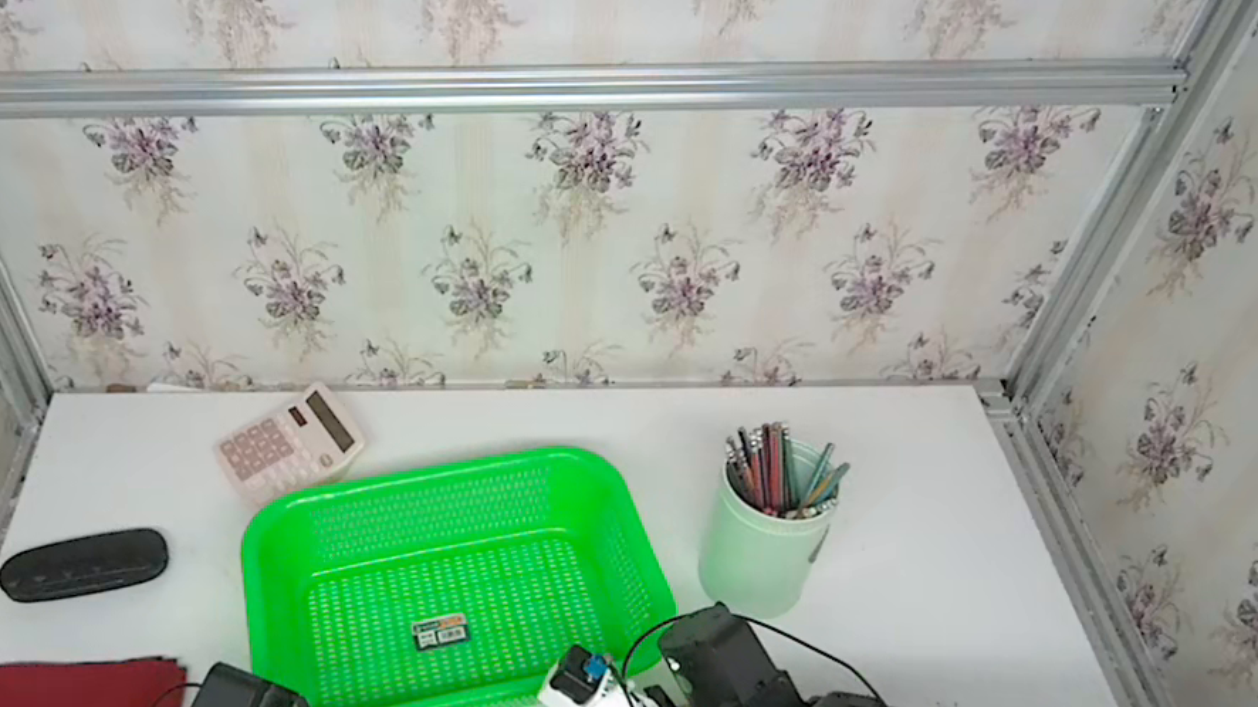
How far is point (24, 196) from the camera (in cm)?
108.4
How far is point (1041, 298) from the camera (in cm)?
118.1
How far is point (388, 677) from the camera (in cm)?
99.0
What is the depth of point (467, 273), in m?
1.166
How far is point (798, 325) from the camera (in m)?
1.217
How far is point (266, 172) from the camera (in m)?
1.074
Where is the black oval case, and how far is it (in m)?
(90, 561), 1.037 m
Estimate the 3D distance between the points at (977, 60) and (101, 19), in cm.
81.4
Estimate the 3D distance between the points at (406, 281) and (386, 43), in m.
0.272
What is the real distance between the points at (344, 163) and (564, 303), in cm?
29.3
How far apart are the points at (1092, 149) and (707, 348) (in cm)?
43.4
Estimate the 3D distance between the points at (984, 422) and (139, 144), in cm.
98.3
